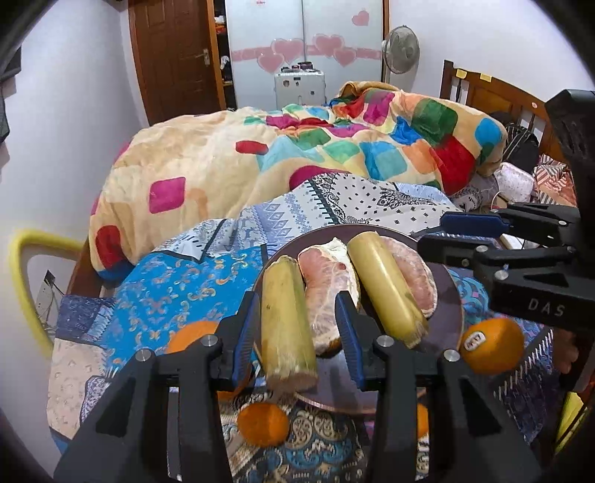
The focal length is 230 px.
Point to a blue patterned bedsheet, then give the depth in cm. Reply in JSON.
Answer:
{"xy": [179, 294], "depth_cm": 21.9}

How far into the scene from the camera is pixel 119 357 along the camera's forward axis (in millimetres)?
163

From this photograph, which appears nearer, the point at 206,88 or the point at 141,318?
the point at 141,318

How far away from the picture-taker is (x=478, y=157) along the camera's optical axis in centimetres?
44.1

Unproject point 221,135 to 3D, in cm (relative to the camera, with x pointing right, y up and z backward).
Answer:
(-22.6, 30.5, -59.6)

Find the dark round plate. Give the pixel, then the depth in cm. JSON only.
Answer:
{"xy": [452, 312], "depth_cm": 16.5}

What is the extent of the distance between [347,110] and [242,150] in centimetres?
64.0

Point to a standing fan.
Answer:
(402, 50)

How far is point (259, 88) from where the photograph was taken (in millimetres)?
1565

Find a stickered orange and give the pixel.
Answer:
[491, 346]

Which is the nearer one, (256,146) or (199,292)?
(199,292)

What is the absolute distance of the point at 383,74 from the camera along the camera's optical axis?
1.502 meters

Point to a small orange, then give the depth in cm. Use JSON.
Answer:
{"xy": [262, 424], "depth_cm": 11.2}

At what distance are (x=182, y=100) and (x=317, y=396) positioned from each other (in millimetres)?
2647

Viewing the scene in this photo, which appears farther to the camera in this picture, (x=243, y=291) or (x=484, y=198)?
(x=484, y=198)

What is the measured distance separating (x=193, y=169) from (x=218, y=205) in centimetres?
12.8

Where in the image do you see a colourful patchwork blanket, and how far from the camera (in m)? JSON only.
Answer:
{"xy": [298, 156], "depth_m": 0.432}

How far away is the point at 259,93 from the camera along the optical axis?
1592mm

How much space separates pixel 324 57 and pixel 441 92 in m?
0.991

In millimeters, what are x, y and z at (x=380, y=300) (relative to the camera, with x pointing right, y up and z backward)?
(64, -48, -168)

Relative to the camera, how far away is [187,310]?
0.683ft

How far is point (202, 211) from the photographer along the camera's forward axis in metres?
0.406

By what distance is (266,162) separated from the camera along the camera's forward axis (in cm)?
44.1
